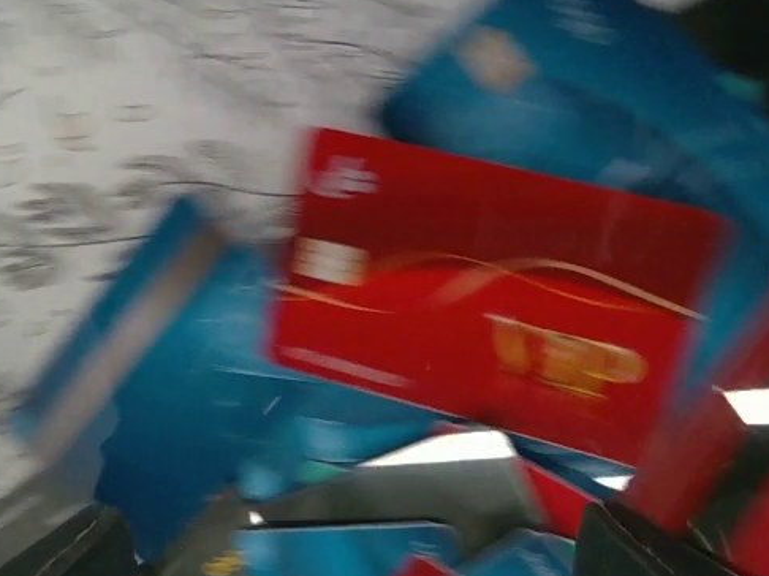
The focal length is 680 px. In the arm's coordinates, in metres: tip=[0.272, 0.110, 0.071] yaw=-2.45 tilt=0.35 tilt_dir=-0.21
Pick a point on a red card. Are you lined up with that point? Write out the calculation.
Red card: pixel (491, 291)
Spot straight below the gripper: (423, 412)
Offset right in the picture ≈ 0.015 m
Offset up in the picture ≈ 0.027 m
Picture right, in the arm's axes = (cos(yaw), sin(yaw)) = (cos(-2.45), sin(-2.45)) = (-0.770, -0.638)
Picture up, in the arm's axes = (-sin(yaw), cos(yaw)) = (0.638, -0.770)
Move = offset right · picture right + offset up · picture up = 0.015 · (-0.770, -0.638) + 0.027 · (0.638, -0.770) = (0.006, -0.030) m
Goal = tip + move = (0.272, 0.110) + (0.006, -0.030) = (0.278, 0.080) m
Distance to move = √(0.006² + (-0.030)²) = 0.031 m
Lined up (within 0.02 m)? 0.031 ≥ 0.02, so no
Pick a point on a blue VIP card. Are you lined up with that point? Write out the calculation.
Blue VIP card: pixel (318, 568)
Spot straight below the gripper: (423, 412)
Offset right in the picture ≈ -0.026 m
Offset up in the picture ≈ -0.042 m
Picture right, in the arm's axes = (cos(yaw), sin(yaw)) = (cos(-2.45), sin(-2.45)) = (-0.770, -0.638)
Picture up, in the arm's axes = (-sin(yaw), cos(yaw)) = (0.638, -0.770)
Move = offset right · picture right + offset up · picture up = -0.026 · (-0.770, -0.638) + (-0.042) · (0.638, -0.770) = (-0.007, 0.049) m
Goal = tip + move = (0.272, 0.110) + (-0.007, 0.049) = (0.265, 0.159) m
Distance to move = √((-0.007)² + 0.049²) = 0.049 m
Lined up (within 0.02 m)? 0.049 ≥ 0.02, so no
